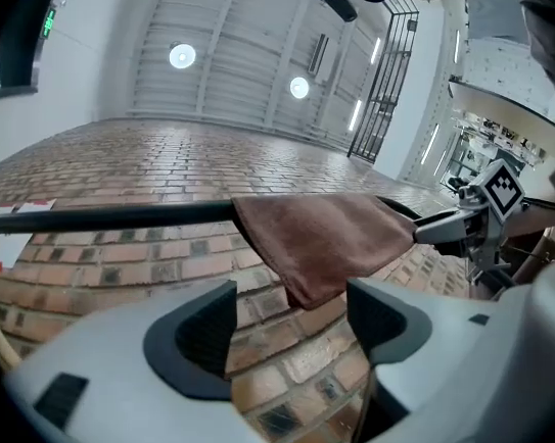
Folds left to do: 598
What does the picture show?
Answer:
A gripper faces a brown cloth draped over a dark bar, with a brick wall behind it.
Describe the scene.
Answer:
A brown cloth hangs over a dark horizontal bar in front of a brick wall, with a gripper's two jaws below it. A metal device with a black-and-white square marker is on the right. Above are a white ceiling with round lights and a tall barred metal frame.
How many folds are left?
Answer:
598 folds
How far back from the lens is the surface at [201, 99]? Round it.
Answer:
About 9 ft.
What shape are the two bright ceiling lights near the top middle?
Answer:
They are round.
